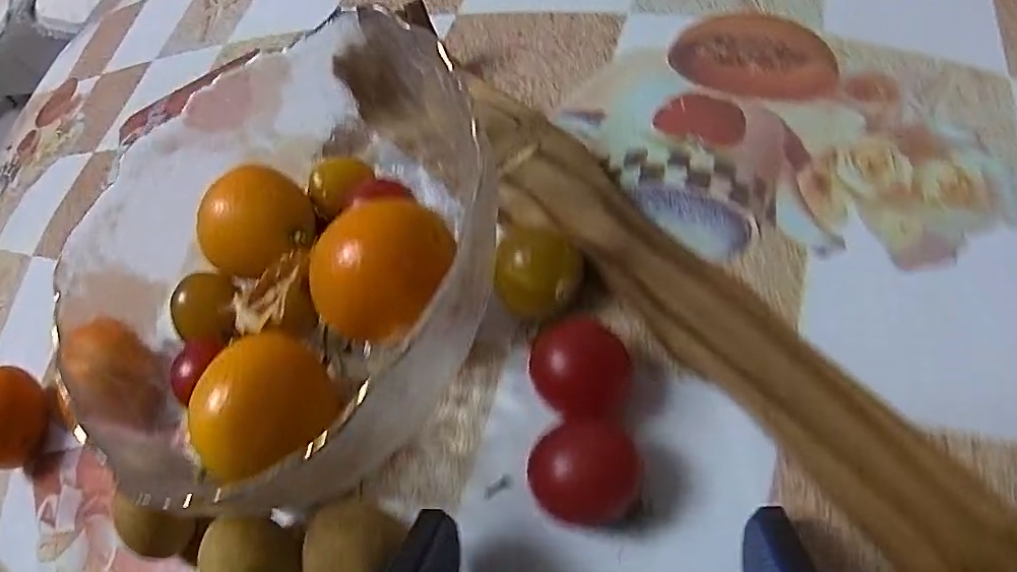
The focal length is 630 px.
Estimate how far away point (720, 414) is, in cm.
13.6
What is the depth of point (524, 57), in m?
0.190
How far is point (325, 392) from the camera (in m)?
0.129
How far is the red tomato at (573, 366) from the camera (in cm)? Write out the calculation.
True size: about 2.2 cm
Edge pixels: (528, 366), (632, 366)
Size in pixels = 632 - 528 = 104 px
Distance from the camera = focal length * true size / size in pixels = 630 * 2.2 / 104 = 13.3 cm
